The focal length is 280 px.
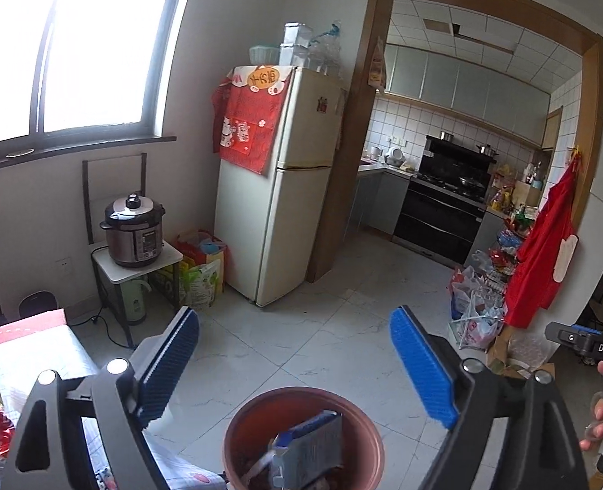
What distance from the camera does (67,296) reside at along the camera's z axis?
1073 millimetres

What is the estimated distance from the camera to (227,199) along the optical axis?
61.33 inches

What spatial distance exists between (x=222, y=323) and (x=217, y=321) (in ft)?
0.108

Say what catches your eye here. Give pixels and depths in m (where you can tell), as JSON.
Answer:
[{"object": "printed packet", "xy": [109, 488]}, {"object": "brown bin", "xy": [304, 448], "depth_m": 0.348}]

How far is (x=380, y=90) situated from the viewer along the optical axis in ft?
4.991

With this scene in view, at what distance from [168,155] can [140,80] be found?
485 millimetres

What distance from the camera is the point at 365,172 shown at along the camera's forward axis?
7.659 feet

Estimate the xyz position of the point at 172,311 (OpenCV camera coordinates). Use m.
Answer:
(-0.739, 0.389, 1.440)

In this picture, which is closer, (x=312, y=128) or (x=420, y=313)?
(x=312, y=128)

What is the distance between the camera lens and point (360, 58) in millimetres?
1370

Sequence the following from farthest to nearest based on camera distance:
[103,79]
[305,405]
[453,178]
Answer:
[453,178]
[103,79]
[305,405]

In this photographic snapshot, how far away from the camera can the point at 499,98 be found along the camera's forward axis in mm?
2128

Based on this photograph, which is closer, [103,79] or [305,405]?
[305,405]

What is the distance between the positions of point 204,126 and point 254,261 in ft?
2.804

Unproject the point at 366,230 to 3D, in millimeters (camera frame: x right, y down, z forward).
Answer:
(774, -176, 3254)

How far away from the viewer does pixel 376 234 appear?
320.6 centimetres

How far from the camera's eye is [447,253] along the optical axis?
2776mm

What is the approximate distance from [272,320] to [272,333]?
4.45 inches
